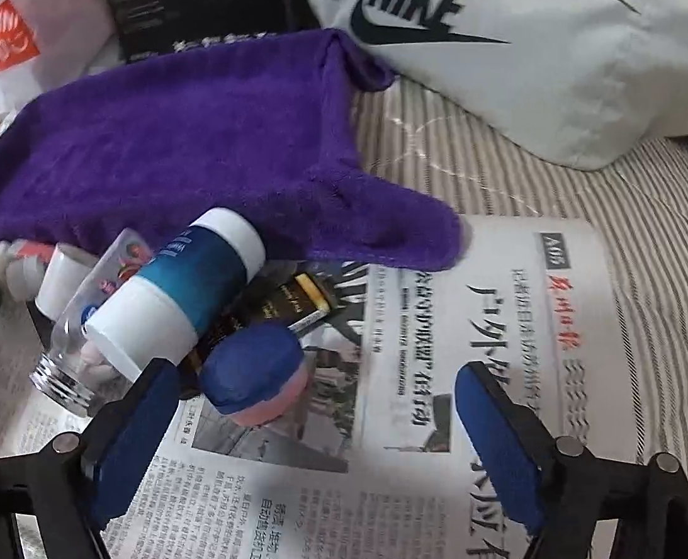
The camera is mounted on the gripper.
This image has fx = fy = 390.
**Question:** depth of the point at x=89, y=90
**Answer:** 284 millimetres

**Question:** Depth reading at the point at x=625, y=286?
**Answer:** 161 millimetres

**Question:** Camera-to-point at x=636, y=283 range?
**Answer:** 161 millimetres

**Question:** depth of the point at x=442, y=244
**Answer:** 162 millimetres

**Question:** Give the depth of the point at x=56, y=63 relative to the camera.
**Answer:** 292 millimetres

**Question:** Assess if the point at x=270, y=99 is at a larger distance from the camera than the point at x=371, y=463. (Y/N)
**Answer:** Y

